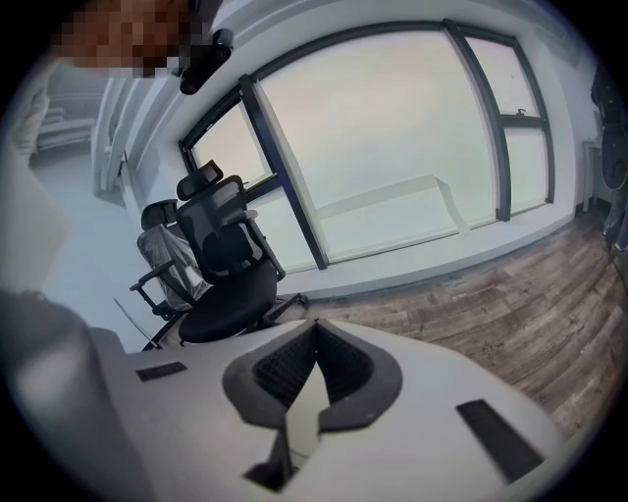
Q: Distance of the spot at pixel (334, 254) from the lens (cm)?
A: approximately 129.5cm
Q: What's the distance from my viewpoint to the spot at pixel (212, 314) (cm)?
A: approximately 53.4cm
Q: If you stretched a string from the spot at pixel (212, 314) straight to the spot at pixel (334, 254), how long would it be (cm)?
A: approximately 100.4cm
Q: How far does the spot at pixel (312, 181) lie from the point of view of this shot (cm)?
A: approximately 106.3cm
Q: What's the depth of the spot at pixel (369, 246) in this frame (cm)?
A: approximately 118.4cm
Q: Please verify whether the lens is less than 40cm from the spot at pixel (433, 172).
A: no
